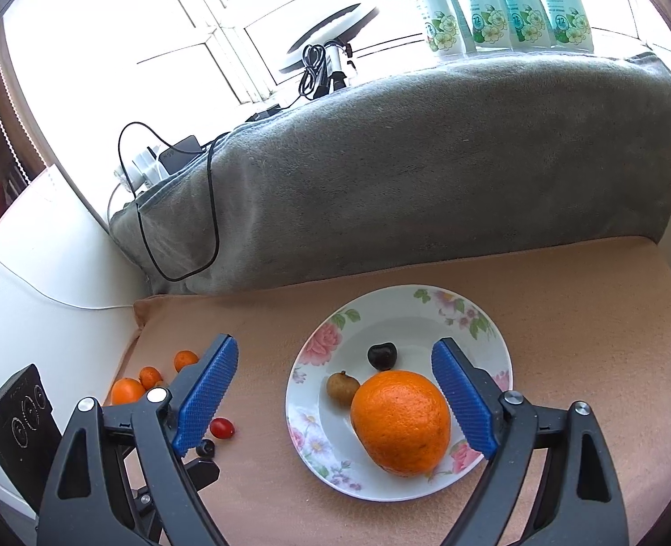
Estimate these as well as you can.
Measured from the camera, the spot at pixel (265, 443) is 22 centimeters away.
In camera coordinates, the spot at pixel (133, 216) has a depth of 34 centimeters.
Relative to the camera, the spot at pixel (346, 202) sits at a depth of 22 centimeters.
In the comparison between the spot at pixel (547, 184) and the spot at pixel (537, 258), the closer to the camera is the spot at pixel (547, 184).
